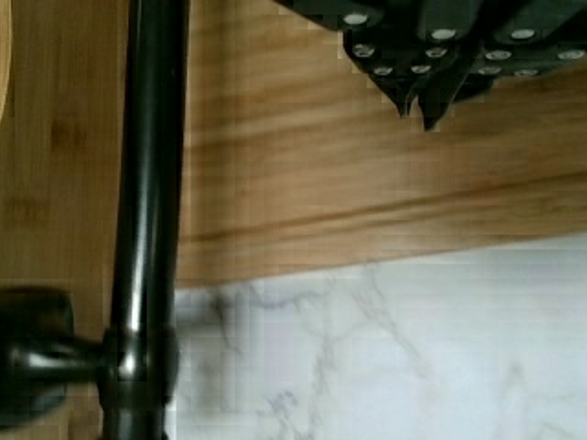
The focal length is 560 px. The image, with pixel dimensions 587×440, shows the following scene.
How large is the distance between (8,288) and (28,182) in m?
0.041

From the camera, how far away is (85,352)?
0.671ft

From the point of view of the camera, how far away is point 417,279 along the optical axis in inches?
10.32

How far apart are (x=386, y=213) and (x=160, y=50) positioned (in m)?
0.119

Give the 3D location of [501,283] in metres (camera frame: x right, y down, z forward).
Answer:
(0.093, 0.028, 0.251)

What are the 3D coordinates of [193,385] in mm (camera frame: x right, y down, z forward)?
(-51, 85, 291)

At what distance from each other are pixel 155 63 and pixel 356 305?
0.142m

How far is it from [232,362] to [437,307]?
10.6 centimetres

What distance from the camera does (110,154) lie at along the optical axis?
0.892 feet

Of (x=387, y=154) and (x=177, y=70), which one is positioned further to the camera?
(x=387, y=154)

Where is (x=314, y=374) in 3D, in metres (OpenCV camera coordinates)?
(0.010, 0.075, 0.274)

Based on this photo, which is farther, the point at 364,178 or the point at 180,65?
the point at 364,178

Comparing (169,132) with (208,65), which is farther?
(208,65)

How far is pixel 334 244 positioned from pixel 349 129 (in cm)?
5.4

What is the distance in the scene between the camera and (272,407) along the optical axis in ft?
0.917

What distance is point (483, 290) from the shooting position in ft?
0.830

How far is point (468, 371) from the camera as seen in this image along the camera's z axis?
0.254 metres

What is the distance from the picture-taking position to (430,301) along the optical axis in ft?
0.853

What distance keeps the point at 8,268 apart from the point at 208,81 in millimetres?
129

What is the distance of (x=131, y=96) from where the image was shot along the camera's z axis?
0.208 m

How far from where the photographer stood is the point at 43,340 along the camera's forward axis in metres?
0.205
